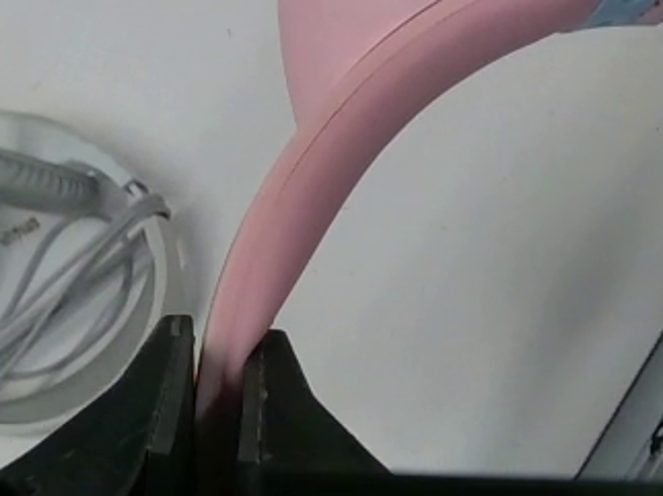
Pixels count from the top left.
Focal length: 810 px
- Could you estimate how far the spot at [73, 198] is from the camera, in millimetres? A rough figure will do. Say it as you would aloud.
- four hundred ninety millimetres
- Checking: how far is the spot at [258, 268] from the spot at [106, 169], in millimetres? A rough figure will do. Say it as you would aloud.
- three hundred seventy-five millimetres
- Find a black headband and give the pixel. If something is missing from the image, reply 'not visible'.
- not visible
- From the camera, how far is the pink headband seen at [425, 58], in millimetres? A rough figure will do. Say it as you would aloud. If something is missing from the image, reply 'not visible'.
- one hundred thirty-four millimetres
